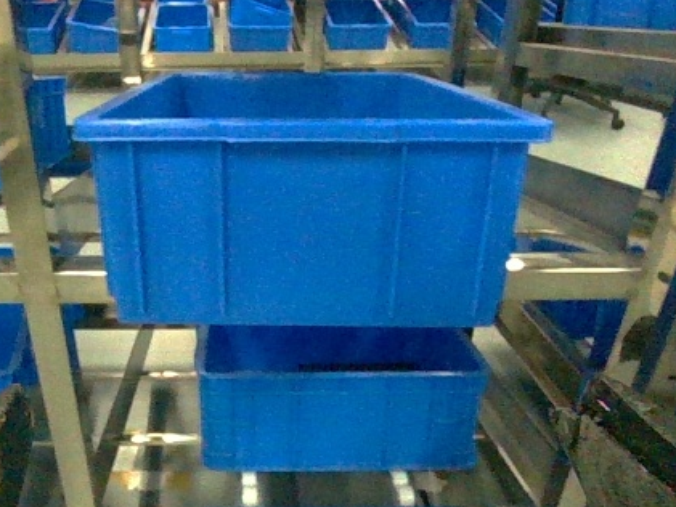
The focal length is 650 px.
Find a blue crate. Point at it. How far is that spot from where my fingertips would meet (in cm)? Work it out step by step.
Where the fingertips would meet: pixel (310, 408), depth: about 10.0 cm
Blue crate: pixel (321, 170), depth: about 48.4 cm
Ahead = object depth - fingertip depth = 48.4 - 10.0 = 38.4 cm
Right of the fingertips: about 4.2 cm
Down from the fingertips: about -9.1 cm
Total distance = sqrt(ahead^2 + right^2 + down^2) = sqrt(38.4^2 + 4.2^2 + (-9.1)^2) = 39.7 cm
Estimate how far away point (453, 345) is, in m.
1.066
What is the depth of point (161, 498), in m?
1.257
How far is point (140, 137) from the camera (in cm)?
46.7
